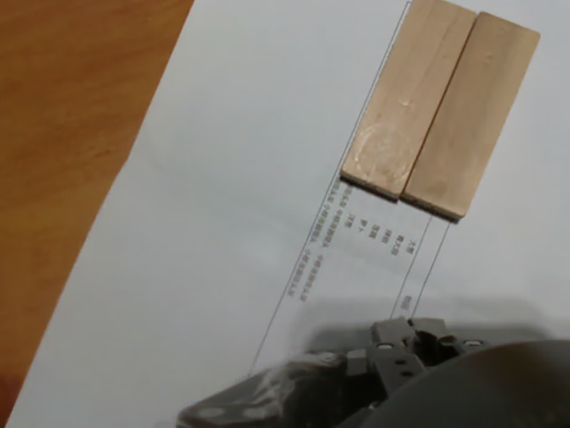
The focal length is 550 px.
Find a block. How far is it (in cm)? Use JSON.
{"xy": [435, 29], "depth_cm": 21.0}
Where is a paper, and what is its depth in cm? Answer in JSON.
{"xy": [180, 316], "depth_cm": 21.9}
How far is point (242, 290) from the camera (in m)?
0.219
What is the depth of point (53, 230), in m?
0.225
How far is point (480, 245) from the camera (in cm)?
21.6
